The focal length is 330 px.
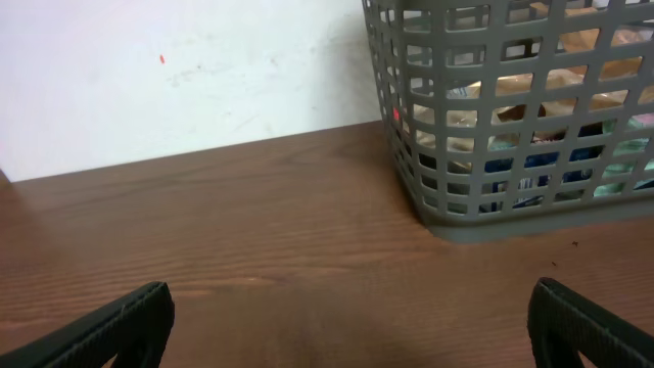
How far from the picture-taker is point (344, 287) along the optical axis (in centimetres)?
30.8

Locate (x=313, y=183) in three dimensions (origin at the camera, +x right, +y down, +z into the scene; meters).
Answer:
(-0.022, -0.002, 0.469)

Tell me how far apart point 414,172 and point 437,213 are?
0.147 feet

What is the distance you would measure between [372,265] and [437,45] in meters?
0.204

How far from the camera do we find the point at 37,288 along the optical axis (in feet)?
1.201

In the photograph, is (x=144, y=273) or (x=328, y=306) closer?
(x=328, y=306)

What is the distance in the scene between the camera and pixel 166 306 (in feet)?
0.311

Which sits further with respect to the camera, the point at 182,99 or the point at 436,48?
the point at 182,99

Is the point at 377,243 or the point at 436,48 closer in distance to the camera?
the point at 436,48

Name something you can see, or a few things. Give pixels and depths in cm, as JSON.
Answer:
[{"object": "white wall", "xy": [184, 83], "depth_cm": 55.8}]

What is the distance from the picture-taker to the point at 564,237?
0.320m

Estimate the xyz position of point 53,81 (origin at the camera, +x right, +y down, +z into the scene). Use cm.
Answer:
(-45.1, -16.9, 53.7)

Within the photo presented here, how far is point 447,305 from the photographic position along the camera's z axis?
0.911 feet

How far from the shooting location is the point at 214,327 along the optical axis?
0.291 m

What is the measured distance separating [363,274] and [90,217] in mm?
415

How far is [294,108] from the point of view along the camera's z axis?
59.7 centimetres

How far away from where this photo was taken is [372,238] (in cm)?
35.9

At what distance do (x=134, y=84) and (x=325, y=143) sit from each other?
33.5 centimetres
